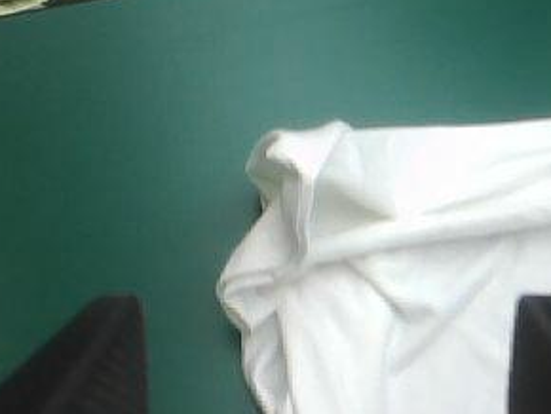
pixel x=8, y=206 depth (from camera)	58.1 centimeters
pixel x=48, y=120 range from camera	61.0 centimeters
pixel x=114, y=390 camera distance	10.6 centimeters
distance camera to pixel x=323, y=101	60.2 centimeters
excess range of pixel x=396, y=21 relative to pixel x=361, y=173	10.6 centimeters
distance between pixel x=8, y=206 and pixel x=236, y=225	13.9 centimeters
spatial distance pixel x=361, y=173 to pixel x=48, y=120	21.5 centimeters
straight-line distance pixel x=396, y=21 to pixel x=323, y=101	8.2 centimeters
